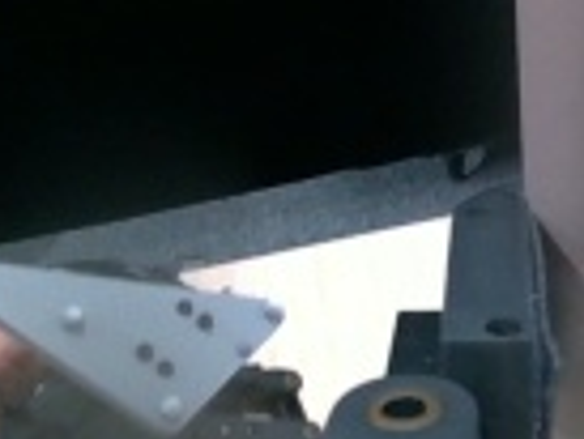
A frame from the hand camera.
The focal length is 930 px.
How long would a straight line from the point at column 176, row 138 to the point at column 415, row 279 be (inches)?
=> Approx. 32.6in.
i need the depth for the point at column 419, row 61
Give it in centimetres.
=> Approx. 123.5cm.
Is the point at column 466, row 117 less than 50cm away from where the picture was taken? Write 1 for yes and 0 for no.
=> 0
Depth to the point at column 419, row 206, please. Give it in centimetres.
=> Approx. 163.6cm.
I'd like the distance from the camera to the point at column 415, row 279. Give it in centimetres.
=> Approx. 50.2cm.
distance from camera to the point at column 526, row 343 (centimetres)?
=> Approx. 7.0cm.
